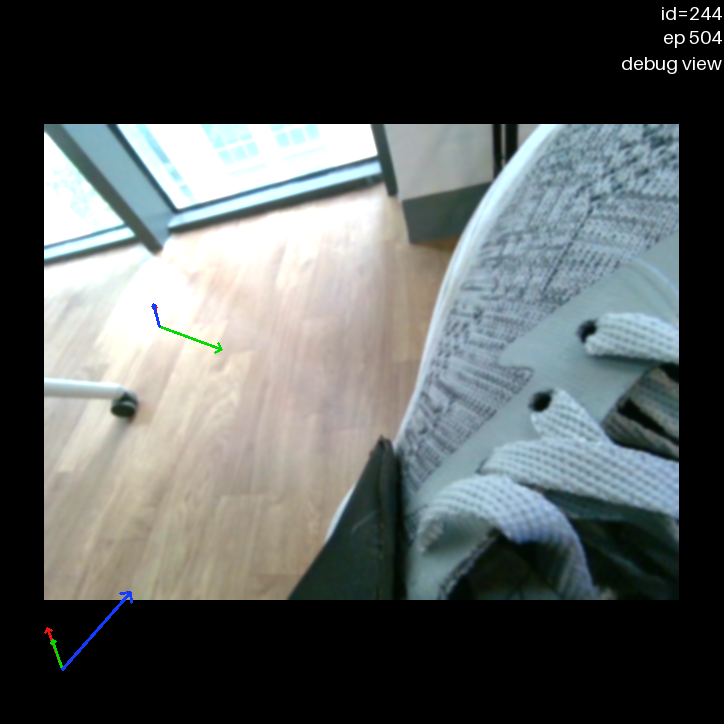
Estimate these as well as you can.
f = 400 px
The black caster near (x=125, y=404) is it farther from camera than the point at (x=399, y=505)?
yes

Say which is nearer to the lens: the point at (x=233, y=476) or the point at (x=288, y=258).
the point at (x=233, y=476)

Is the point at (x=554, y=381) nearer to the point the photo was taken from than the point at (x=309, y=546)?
yes

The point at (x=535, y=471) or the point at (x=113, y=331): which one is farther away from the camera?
the point at (x=113, y=331)

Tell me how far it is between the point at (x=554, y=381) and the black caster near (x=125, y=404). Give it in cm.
approx. 96.2 cm

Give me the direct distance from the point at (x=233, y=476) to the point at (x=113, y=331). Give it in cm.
approx. 68.9 cm

